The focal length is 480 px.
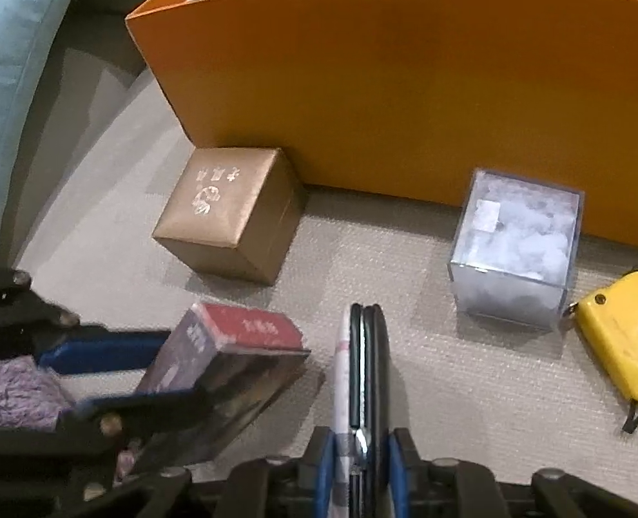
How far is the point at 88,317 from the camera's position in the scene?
1.070 feet

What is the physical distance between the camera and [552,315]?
200 mm

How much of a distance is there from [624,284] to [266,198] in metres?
0.191

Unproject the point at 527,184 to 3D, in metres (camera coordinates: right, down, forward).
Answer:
(0.095, -0.037, 0.205)

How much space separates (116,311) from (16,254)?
0.642 ft

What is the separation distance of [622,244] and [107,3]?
0.589m

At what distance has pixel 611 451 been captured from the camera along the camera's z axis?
0.573 feet

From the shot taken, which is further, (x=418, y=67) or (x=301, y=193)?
(x=301, y=193)

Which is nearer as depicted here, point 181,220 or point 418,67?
point 418,67

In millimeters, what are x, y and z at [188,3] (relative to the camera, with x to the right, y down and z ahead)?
(-66, -126, 205)

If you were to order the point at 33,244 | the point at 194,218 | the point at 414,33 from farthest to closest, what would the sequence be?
the point at 33,244
the point at 194,218
the point at 414,33

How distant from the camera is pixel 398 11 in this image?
16.8 centimetres

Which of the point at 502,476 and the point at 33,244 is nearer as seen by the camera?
the point at 502,476

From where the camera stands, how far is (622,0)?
0.388 ft

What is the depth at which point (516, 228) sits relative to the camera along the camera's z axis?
0.197 m

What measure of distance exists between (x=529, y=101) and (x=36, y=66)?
1.266 ft

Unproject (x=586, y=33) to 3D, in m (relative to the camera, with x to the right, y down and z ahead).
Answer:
(0.090, -0.084, 0.137)

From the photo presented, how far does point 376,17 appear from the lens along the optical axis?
174 mm

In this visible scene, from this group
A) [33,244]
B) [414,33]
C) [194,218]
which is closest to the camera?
[414,33]

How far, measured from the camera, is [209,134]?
28.8cm

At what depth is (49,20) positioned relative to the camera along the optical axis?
33.1 centimetres

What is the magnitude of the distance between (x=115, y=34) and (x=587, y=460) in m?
0.628

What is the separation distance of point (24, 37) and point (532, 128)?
38.1 centimetres
